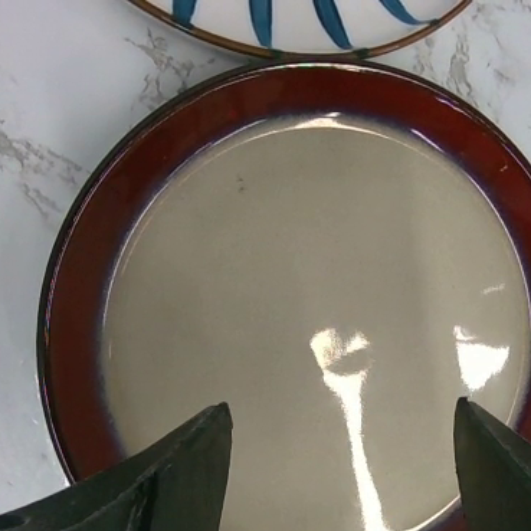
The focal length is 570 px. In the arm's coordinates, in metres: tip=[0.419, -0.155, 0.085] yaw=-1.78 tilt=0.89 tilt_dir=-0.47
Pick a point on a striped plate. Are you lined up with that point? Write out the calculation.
Striped plate: at (256, 28)
Spot straight below the gripper: (288, 392)
Error right in the picture ≈ -0.013 m
Error up in the picture ≈ 0.128 m
Picture right, in the arm's axes = (cos(yaw), sin(yaw)) = (cos(-1.78), sin(-1.78)) = (-0.208, -0.978)
Picture up, in the arm's axes = (-sin(yaw), cos(yaw)) = (0.978, -0.208)
Move = error right × picture right + error up × picture up = -0.013 × (-0.208, -0.978) + 0.128 × (0.978, -0.208) = (0.128, -0.014) m
New position = tip + move = (0.419, -0.155) + (0.128, -0.014) = (0.547, -0.169) m
Distance to move = √(0.128² + (-0.014)²) = 0.129 m
Lined up (within 0.02 m)? 0.129 ≥ 0.02, so no
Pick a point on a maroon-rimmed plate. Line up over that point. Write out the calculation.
Maroon-rimmed plate: at (317, 248)
Spot straight below the gripper: (288, 392)
Error right in the picture ≈ 0.009 m
Error up in the picture ≈ 0.053 m
Picture right, in the arm's axes = (cos(yaw), sin(yaw)) = (cos(-1.78), sin(-1.78)) = (-0.208, -0.978)
Picture up, in the arm's axes = (-sin(yaw), cos(yaw)) = (0.978, -0.208)
Move = error right × picture right + error up × picture up = 0.009 × (-0.208, -0.978) + 0.053 × (0.978, -0.208) = (0.050, -0.020) m
New position = tip + move = (0.419, -0.155) + (0.050, -0.020) = (0.469, -0.175) m
Distance to move = √(0.050² + (-0.020)²) = 0.054 m
Lined up already (within 0.02 m)? 0.054 ≥ 0.02, so no
